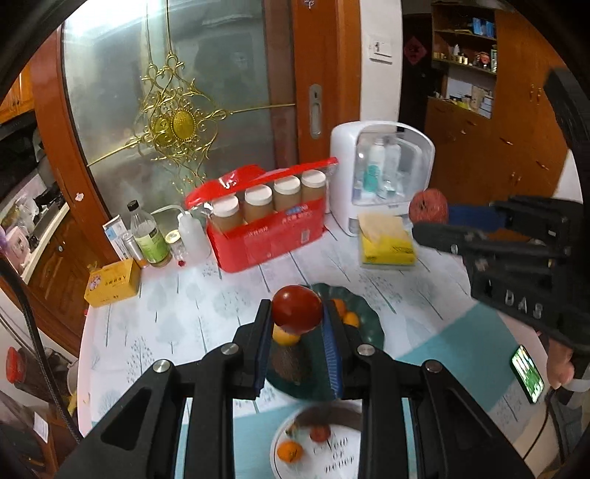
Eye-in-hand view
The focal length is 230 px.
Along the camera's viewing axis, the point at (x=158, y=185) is 532mm out.
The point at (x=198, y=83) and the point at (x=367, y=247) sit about 567mm from each other.
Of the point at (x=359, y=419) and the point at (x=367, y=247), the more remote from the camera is the point at (x=367, y=247).
